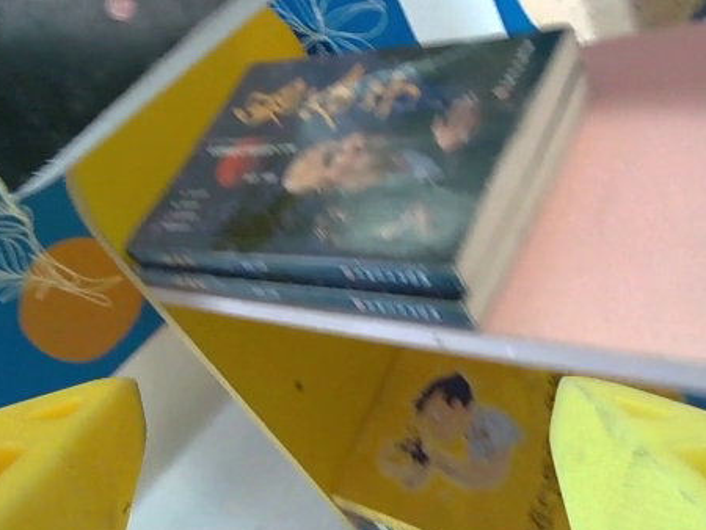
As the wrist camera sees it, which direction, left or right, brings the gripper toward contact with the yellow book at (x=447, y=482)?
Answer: Right
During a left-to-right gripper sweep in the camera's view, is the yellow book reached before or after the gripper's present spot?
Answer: After
